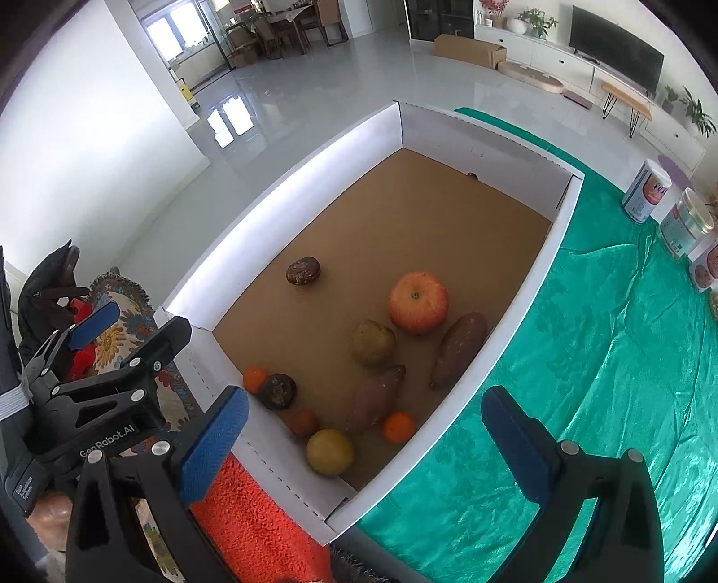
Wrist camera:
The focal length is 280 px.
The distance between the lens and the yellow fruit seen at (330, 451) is 25.9 centimeters.
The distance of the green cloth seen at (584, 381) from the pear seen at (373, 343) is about 27.3 centimeters.
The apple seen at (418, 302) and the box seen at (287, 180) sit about 24.2 centimeters from each other.
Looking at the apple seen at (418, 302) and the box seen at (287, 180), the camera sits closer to the apple.
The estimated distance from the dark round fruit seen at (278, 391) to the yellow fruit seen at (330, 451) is 9.5 centimeters.
